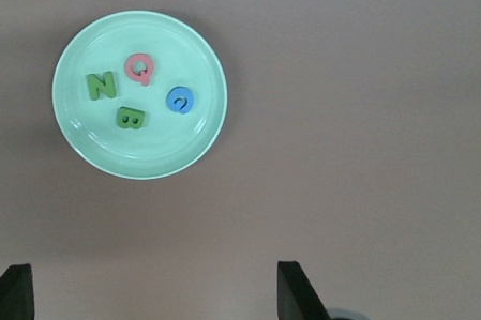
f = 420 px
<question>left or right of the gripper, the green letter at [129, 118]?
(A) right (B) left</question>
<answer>(B) left</answer>
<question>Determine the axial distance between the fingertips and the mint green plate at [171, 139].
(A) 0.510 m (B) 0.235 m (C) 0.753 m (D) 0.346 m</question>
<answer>(D) 0.346 m</answer>
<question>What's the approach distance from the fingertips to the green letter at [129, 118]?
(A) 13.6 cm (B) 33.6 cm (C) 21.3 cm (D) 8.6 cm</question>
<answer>(B) 33.6 cm</answer>
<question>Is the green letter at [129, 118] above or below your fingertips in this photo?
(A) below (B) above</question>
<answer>(B) above</answer>
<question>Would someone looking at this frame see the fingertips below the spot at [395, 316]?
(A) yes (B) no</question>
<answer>(B) no</answer>
